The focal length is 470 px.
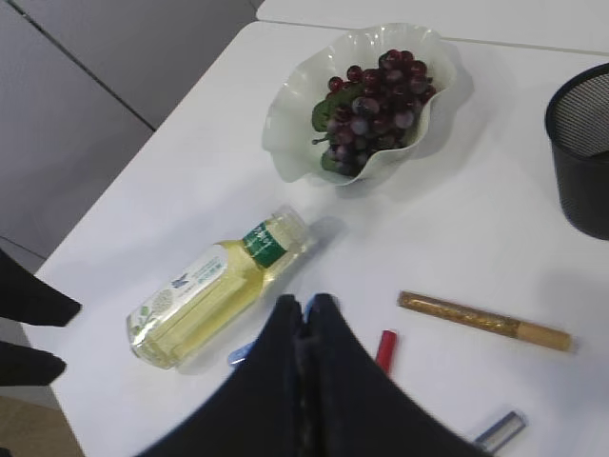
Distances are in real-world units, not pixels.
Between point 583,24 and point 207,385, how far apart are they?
52.6 centimetres

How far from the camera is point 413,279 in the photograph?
1.375 feet

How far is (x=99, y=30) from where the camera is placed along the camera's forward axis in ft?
3.80

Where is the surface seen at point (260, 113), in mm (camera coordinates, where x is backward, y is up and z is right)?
(-695, 144, -69)

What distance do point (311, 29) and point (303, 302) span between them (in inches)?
18.67

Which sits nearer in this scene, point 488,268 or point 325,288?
point 488,268

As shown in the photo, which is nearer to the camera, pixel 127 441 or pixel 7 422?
pixel 127 441

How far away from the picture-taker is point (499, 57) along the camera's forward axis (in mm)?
510

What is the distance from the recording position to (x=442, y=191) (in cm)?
45.4

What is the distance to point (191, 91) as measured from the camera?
846mm

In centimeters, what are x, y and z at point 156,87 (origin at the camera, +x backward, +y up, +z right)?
(-130.1, 34.3, -41.6)

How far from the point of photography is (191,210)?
2.131ft

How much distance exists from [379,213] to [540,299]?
0.17m

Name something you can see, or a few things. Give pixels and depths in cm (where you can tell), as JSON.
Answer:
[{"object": "red glue", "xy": [385, 349], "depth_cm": 38.7}, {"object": "blue scissors", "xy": [243, 353]}]

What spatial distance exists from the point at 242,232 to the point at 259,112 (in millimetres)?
215

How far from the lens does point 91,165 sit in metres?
1.28

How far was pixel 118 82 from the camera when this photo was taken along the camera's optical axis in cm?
123.3
